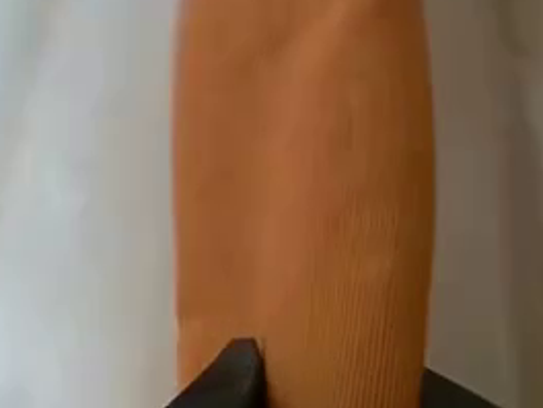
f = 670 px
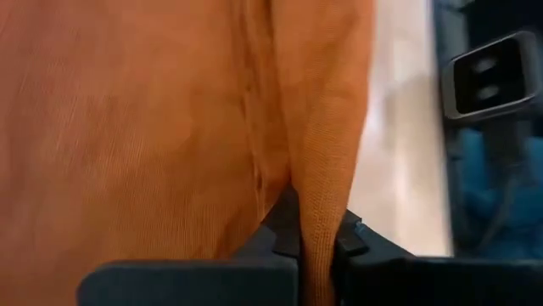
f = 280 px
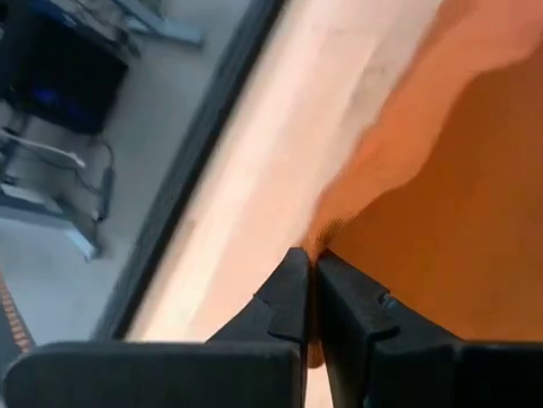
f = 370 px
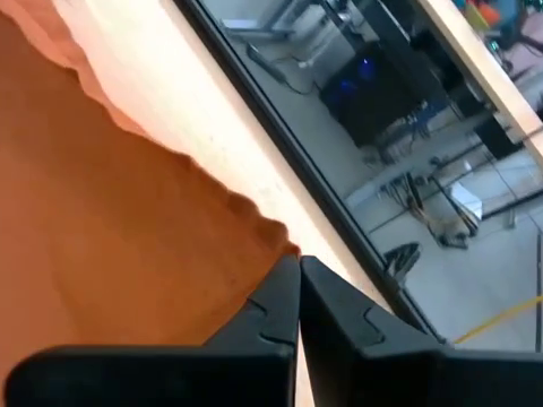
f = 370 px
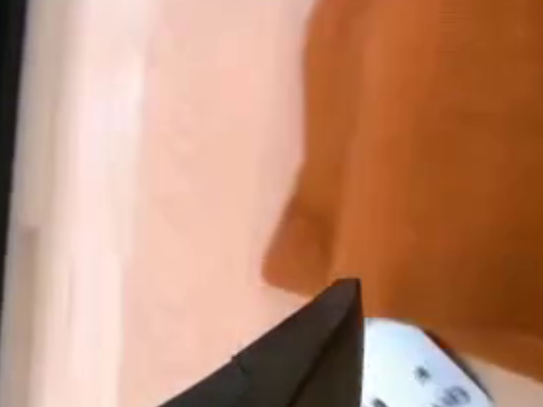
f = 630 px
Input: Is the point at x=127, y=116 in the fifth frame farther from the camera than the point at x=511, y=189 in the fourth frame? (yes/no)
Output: no
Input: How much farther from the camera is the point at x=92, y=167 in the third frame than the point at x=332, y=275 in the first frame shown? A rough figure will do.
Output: 2021 mm
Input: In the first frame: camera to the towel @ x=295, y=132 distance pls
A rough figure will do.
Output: 117 mm
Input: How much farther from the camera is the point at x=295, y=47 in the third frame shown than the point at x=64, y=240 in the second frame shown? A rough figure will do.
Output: 240 mm
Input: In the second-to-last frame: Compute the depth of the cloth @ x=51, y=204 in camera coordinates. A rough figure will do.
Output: 214 mm
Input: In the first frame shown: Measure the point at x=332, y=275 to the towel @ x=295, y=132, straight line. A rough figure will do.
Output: 31 mm
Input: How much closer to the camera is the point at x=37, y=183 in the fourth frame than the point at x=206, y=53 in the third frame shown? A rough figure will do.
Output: 1564 mm
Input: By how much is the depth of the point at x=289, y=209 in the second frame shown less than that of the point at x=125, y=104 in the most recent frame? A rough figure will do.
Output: 128 mm
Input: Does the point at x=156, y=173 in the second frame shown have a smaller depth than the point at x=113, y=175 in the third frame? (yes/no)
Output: yes
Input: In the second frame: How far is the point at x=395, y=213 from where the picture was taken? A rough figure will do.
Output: 152 mm
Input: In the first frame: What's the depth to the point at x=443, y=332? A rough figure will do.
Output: 136 mm
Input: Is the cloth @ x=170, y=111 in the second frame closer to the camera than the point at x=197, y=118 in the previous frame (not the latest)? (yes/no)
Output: yes
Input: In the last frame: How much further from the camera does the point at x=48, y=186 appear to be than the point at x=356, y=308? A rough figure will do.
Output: 145 mm
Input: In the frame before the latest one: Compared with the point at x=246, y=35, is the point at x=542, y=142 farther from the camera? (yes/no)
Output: no
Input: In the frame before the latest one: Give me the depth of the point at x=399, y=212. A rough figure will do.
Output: 2307 mm
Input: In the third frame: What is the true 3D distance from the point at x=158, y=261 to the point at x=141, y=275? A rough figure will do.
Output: 19 mm
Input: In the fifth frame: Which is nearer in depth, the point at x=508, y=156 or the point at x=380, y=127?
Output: the point at x=508, y=156
